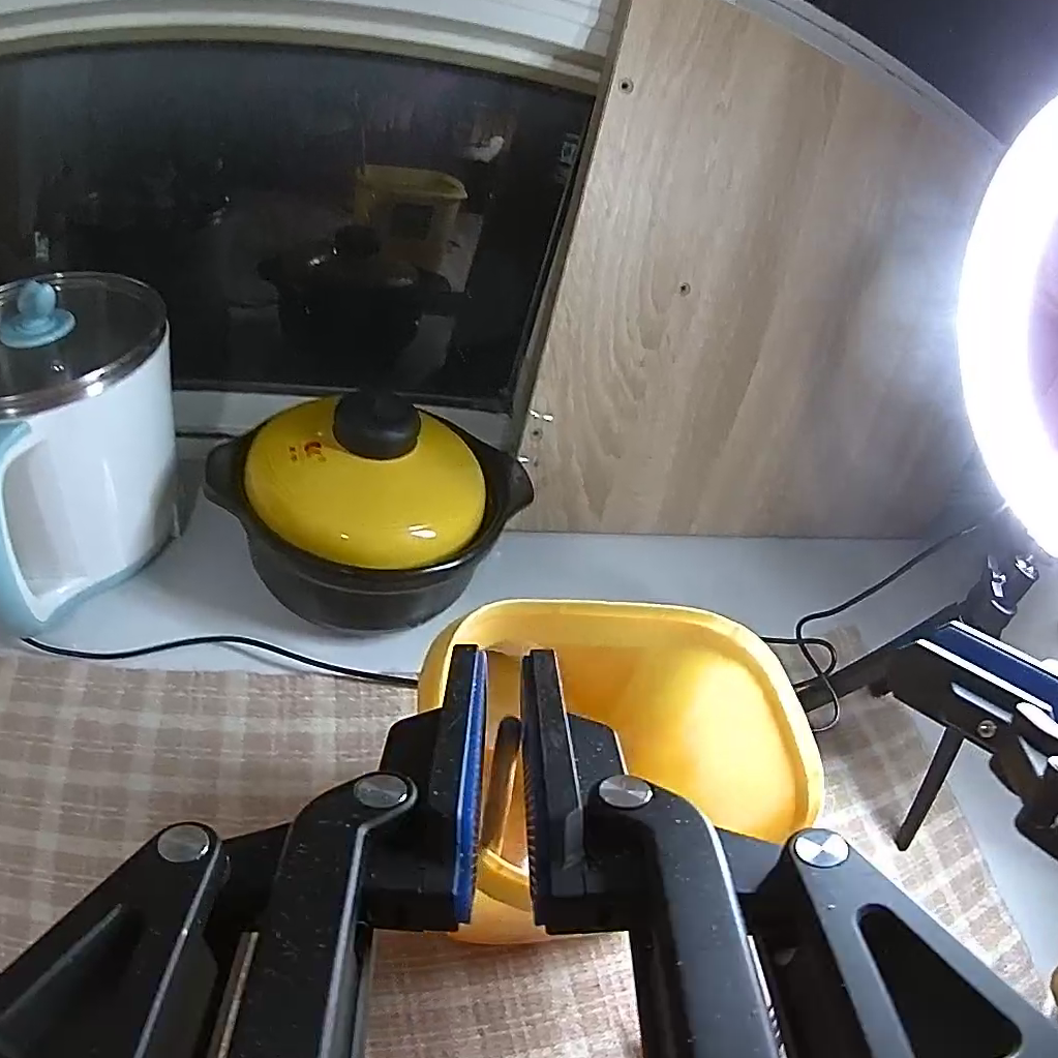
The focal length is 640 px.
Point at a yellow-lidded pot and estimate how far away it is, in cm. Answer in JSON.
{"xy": [362, 480], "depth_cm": 33.6}
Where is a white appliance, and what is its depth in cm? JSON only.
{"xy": [40, 382], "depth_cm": 25.2}
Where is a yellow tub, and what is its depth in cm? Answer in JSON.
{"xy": [706, 718], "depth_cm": 25.5}
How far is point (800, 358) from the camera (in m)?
0.460
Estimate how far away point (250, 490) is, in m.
0.336
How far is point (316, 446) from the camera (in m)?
0.345
